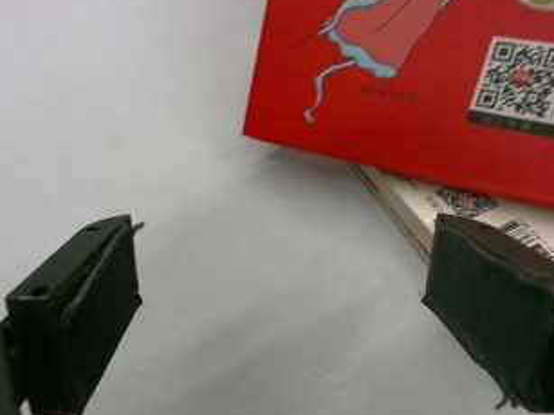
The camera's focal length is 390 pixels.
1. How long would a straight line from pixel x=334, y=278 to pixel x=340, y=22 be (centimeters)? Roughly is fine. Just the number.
9
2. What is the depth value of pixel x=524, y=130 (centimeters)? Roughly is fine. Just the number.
13
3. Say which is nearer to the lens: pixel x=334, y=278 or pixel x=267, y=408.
pixel x=267, y=408
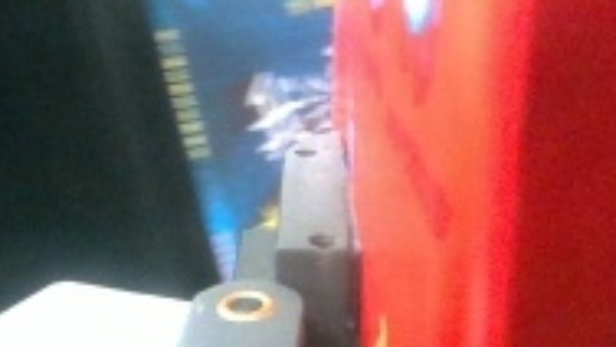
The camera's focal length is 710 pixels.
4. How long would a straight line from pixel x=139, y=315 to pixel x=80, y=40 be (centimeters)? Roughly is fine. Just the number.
111
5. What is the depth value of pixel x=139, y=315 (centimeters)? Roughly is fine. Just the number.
68
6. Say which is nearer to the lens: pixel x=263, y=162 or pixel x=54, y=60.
pixel x=263, y=162
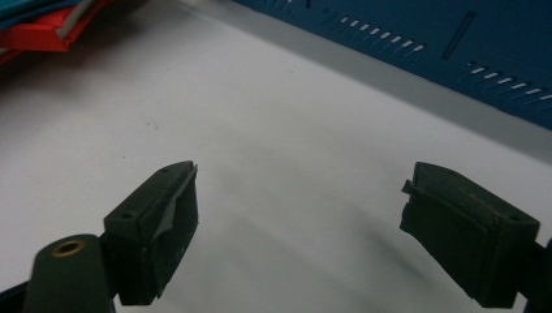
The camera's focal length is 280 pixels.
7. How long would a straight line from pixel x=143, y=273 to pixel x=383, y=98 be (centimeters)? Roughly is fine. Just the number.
14
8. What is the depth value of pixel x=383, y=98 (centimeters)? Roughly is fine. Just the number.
16
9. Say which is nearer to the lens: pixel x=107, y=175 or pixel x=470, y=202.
pixel x=470, y=202
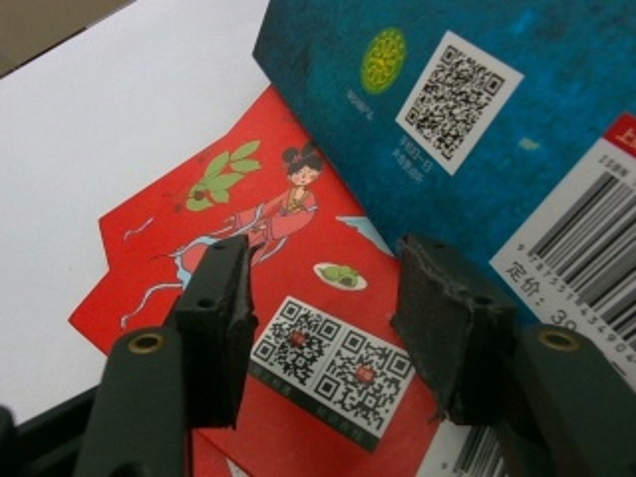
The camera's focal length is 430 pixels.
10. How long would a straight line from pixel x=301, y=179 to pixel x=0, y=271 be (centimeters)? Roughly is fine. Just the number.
19
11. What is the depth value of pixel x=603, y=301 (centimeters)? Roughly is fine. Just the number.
7
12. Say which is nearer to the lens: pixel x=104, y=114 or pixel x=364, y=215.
pixel x=364, y=215
